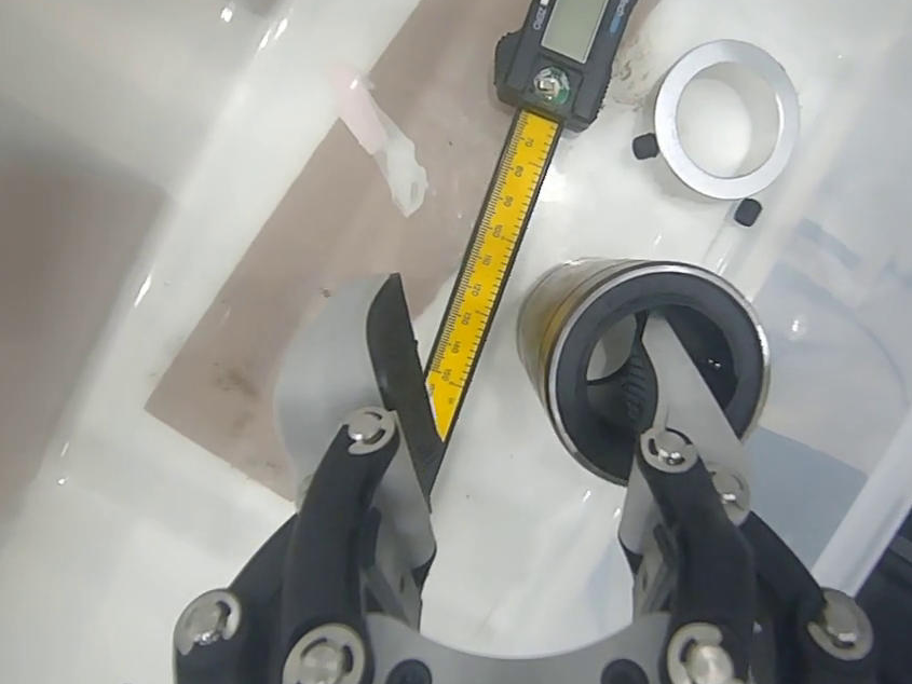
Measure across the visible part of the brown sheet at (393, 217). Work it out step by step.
Actual size ≈ 5.8 cm
Endpoints: (309, 160), (456, 261)
Size in the image = √((456 - 309)² + (261 - 160)²) = 178 px
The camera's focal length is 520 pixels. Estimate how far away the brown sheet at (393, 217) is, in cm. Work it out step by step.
Depth = focal length · actual size / size in the image = 520 · 5.8 / 178 = 16.9 cm
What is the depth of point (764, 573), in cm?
7.7
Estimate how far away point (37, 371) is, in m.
0.145
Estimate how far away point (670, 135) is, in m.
0.160
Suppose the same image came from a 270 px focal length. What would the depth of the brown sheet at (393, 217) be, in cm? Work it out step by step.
Depth = focal length · actual size / size in the image = 270 · 5.8 / 178 = 8.8 cm
